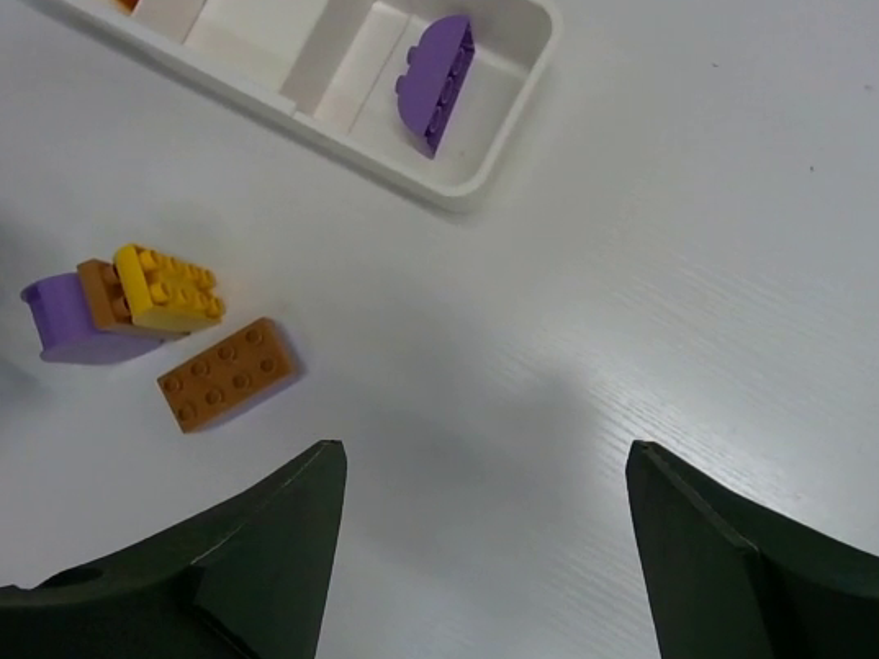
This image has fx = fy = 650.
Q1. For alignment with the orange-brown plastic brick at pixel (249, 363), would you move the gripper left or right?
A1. Left.

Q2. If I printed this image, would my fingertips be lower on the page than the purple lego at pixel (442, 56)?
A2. Yes.

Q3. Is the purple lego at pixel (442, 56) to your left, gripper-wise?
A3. Yes.

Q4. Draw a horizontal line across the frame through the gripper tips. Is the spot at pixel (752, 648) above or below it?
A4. Below.

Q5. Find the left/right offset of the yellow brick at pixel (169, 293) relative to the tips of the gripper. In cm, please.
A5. 14.5 cm left.

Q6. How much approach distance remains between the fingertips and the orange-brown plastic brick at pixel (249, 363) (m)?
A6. 0.123 m.

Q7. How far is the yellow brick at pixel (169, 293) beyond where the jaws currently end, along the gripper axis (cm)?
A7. 13.6 cm.

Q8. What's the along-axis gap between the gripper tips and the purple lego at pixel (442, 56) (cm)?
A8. 22.9 cm.

